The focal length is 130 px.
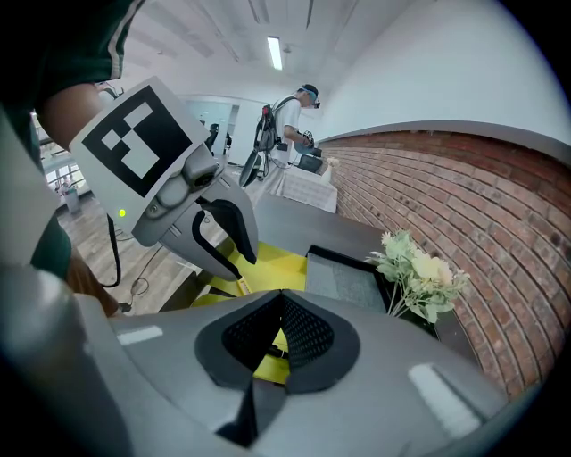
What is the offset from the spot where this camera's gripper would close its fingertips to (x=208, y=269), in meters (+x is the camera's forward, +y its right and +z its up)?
(0.017, -0.072, 0.007)

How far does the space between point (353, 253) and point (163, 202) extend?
0.46 metres

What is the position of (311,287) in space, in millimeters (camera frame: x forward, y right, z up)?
(183, 37, -92)

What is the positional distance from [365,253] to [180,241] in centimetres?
49.8

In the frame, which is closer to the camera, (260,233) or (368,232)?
(260,233)

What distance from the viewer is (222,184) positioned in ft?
0.43

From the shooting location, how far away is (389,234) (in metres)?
0.27

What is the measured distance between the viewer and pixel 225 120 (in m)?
3.23

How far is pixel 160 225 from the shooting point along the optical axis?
0.291 feet

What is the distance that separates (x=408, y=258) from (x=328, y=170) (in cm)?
143.3

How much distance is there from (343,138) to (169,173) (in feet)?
7.78

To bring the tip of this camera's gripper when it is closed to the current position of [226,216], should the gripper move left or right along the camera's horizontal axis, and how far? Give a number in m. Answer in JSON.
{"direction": "left", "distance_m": 0.066}

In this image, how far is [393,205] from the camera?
2.511ft

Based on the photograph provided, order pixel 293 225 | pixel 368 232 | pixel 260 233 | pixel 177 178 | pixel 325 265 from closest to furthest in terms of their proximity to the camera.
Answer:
pixel 177 178
pixel 325 265
pixel 260 233
pixel 293 225
pixel 368 232

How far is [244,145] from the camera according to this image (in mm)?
3418

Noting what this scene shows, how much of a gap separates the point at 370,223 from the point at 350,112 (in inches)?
63.11

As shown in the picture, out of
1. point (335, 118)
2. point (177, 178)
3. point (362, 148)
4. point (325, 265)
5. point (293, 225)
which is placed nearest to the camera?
point (177, 178)

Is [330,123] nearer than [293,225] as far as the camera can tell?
No

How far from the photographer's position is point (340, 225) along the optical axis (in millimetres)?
569

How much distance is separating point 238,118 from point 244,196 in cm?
441.3

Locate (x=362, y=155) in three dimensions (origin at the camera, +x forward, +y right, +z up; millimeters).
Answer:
(1260, 829, 744)

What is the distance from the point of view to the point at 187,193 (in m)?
0.10

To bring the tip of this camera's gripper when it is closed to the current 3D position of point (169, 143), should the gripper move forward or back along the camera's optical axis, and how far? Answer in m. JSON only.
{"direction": "back", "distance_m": 0.038}

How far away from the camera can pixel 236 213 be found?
147 millimetres

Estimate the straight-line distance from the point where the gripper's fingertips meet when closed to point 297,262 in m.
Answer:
0.15

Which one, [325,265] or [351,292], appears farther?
[325,265]

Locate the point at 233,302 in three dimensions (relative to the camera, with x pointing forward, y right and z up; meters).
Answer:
(0.078, -0.034, -0.051)
